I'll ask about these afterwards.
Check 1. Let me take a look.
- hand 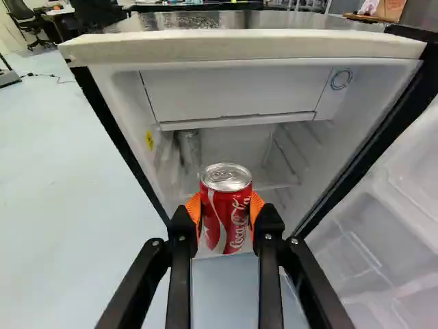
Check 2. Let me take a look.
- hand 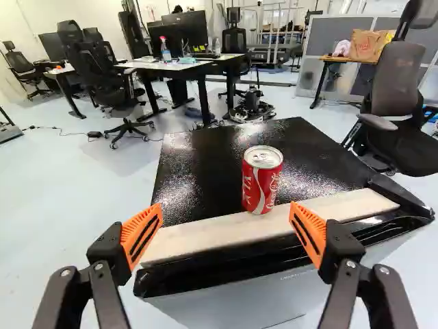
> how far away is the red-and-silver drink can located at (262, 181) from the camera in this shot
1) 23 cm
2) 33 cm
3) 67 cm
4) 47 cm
1
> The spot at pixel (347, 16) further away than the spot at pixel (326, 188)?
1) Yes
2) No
1
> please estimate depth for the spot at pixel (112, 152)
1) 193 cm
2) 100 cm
1
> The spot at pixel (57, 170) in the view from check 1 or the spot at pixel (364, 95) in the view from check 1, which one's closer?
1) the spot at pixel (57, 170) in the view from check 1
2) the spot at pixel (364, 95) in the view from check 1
2
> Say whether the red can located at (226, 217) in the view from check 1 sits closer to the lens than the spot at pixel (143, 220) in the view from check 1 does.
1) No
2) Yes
2
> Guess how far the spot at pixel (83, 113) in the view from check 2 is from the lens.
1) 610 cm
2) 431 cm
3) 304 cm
3
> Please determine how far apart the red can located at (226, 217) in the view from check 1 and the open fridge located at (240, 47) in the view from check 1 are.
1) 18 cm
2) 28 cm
1
